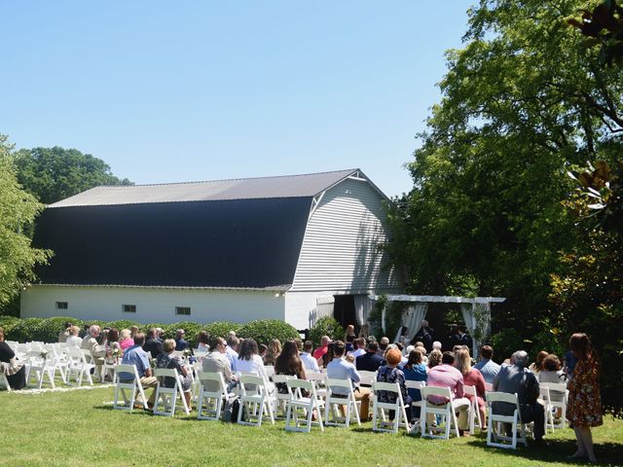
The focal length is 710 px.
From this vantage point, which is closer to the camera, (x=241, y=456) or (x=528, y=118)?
(x=241, y=456)

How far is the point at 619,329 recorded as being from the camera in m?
9.29

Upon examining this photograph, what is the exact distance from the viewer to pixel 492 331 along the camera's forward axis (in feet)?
77.8

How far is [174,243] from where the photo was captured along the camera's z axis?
2778 cm

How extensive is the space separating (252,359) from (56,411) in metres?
3.54

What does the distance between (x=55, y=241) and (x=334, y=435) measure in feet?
77.6

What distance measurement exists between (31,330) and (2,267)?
2611 millimetres

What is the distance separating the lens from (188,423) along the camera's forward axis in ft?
37.4

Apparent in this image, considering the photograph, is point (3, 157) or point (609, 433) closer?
point (609, 433)

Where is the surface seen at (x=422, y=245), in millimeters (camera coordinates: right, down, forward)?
(4402, 481, 27938)

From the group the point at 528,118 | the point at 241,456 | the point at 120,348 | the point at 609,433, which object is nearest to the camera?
the point at 241,456

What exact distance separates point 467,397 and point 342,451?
9.29 feet

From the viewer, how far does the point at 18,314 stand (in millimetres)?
31328

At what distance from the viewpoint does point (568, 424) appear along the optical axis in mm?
12367

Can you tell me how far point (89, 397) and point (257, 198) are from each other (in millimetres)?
13917

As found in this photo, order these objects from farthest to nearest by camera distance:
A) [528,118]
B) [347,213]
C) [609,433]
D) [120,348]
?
[347,213] > [528,118] > [120,348] > [609,433]

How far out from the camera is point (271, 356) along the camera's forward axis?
47.3 ft

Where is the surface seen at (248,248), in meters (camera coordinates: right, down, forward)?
(-2.31, 0.56, 26.06)

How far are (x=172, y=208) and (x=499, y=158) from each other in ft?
42.4

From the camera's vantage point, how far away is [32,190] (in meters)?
68.9

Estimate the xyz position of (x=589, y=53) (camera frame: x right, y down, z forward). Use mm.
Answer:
(7685, -4967, 19562)

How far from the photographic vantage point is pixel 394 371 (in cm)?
1127

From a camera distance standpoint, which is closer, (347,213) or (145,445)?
(145,445)
